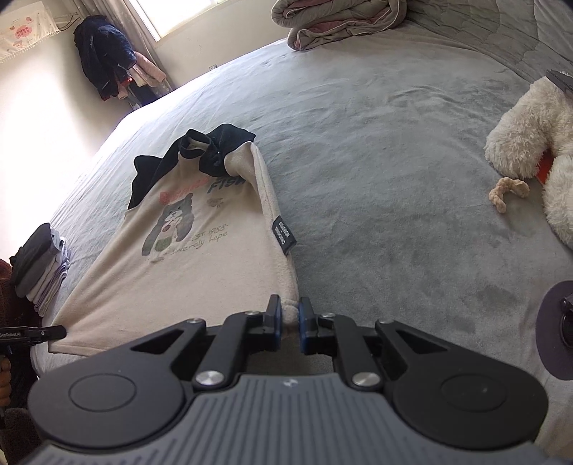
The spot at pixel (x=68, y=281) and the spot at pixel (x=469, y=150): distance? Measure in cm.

About 81.8 centimeters apart.

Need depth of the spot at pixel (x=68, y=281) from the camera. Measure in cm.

Roughly 47.9 centimeters from the viewpoint.

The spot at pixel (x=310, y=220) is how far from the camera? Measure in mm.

I'd estimate 296 millimeters.

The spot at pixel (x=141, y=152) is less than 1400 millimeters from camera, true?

Yes

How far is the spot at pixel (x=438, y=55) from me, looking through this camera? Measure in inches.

16.6 inches or so.

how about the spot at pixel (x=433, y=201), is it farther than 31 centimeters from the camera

No

